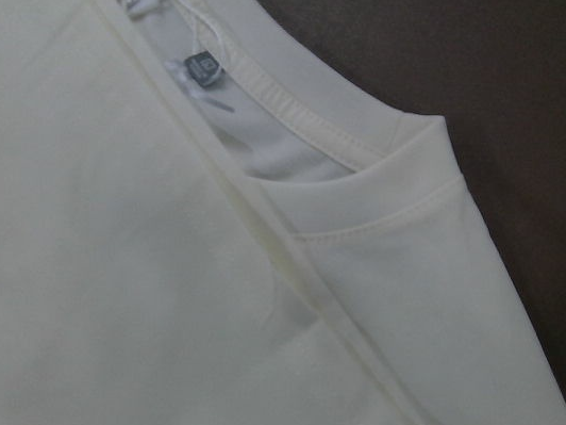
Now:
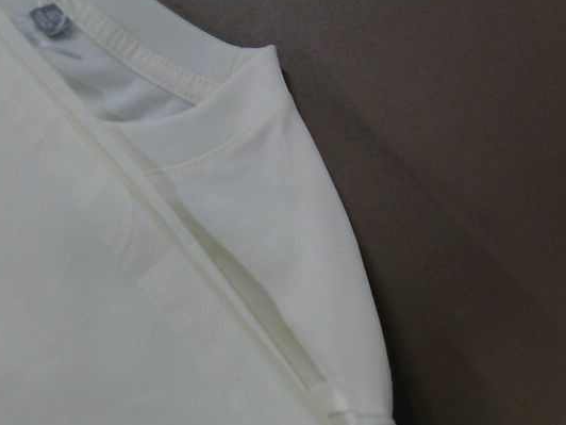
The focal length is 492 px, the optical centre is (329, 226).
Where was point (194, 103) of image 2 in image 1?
[353, 170]
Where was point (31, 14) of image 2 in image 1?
[186, 62]
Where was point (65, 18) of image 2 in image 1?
[220, 69]
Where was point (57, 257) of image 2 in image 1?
[197, 320]
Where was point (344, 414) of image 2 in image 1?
out of view
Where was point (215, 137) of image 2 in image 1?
[374, 209]
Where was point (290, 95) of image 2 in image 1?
[460, 169]
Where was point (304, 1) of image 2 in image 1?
[481, 68]
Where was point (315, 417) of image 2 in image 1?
out of view
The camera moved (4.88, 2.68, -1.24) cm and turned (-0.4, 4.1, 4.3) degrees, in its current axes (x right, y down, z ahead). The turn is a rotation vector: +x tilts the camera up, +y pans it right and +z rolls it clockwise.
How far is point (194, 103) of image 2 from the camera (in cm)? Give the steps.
Match in image 1: (353, 170)
Lens distortion: small
Corrected for the turn = (353, 170) rotated by (0.4, -4.1, -4.3) degrees = (313, 166)
Parallax in x = 313 − 194 = 119 px
Pixels from centre = 313 − 329 = -16 px
Depth = (focal length × move right − pixels from centre × move ahead) / parallax = (492 × 4.88 − (-16) × (-1.24)) / 119 = (2400.96 − 19.84) / 119 = 2381.12 / 119 = 20.0 cm
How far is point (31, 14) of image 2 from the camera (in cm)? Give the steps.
Match in image 1: (186, 62)
Lens distortion: small
Corrected for the turn = (186, 62) rotated by (0.4, -4.1, -4.3) degrees = (134, 67)
Parallax in x = 134 − 31 = 103 px
Pixels from centre = 134 − 329 = -195 px
Depth = (focal length × move right − pixels from centre × move ahead) / parallax = (492 × 4.88 − (-195) × (-1.24)) / 103 = (2400.96 − 241.8) / 103 = 2159.16 / 103 = 21.0 cm
